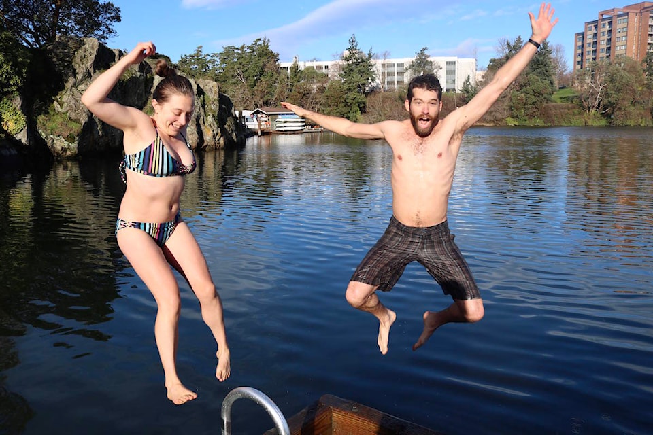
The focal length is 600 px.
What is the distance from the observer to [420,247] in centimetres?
595

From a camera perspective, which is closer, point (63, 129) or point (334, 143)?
point (63, 129)

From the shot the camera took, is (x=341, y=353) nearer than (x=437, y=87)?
No

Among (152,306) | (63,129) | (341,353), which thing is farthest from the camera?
(63,129)

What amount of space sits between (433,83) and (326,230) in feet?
34.6

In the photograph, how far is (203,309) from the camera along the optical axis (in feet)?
16.0

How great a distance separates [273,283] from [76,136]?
110 feet

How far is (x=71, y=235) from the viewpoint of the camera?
51.5ft

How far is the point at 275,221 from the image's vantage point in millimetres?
17500

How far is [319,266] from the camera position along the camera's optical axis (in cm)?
1204

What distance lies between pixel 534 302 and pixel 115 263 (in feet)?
27.7

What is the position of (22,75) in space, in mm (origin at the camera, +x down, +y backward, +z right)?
(-8499, -35812, -18200)

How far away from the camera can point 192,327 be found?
873 centimetres

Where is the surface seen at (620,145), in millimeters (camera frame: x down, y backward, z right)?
(-5752, -47906, 23582)

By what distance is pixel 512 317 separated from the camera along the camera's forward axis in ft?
29.3

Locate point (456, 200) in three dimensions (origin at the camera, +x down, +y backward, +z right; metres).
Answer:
(-0.58, -20.97, 4.57)

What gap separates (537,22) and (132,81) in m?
41.9

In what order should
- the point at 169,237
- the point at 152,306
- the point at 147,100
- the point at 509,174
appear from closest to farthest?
the point at 169,237 → the point at 152,306 → the point at 509,174 → the point at 147,100

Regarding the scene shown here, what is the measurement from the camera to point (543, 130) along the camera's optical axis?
78.3m

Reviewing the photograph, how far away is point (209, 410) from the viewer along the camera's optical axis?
648 centimetres

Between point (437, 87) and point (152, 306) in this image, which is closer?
point (437, 87)

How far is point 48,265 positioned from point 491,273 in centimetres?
910

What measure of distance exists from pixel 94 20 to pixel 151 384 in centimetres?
4617
